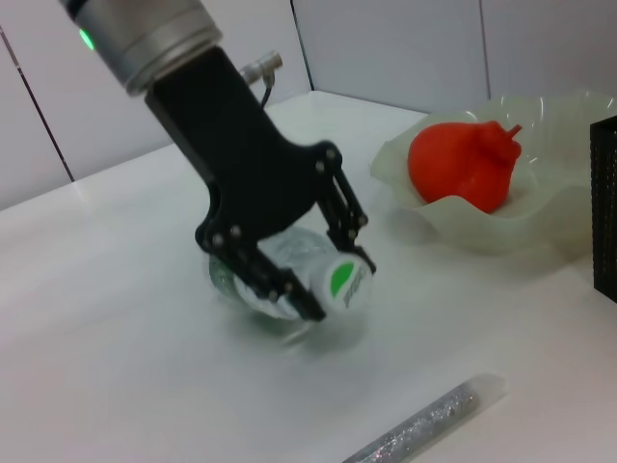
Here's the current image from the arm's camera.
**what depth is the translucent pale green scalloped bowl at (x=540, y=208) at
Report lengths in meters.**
Seen from the camera, the translucent pale green scalloped bowl at (x=540, y=208) lies at a depth of 0.370 meters.

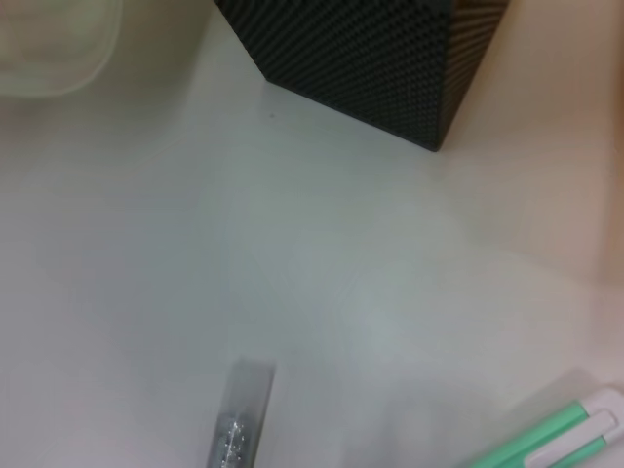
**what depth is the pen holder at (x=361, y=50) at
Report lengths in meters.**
Seen from the camera, the pen holder at (x=361, y=50) lies at a depth of 0.151 meters.

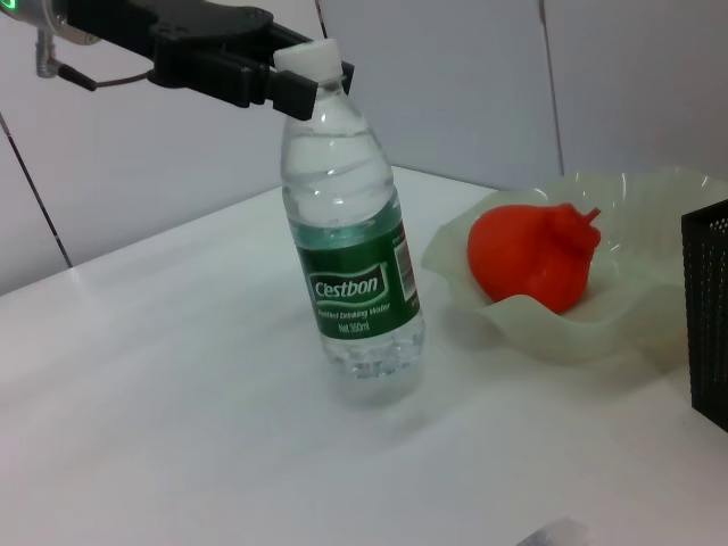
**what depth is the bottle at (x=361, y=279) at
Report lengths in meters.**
Seen from the camera, the bottle at (x=361, y=279) lies at a depth of 0.380 meters.

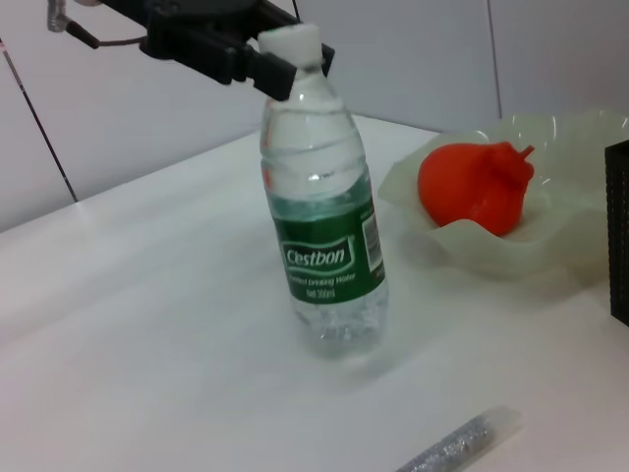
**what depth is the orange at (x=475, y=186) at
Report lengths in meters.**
Seen from the camera, the orange at (x=475, y=186) lies at a depth of 0.455 meters.

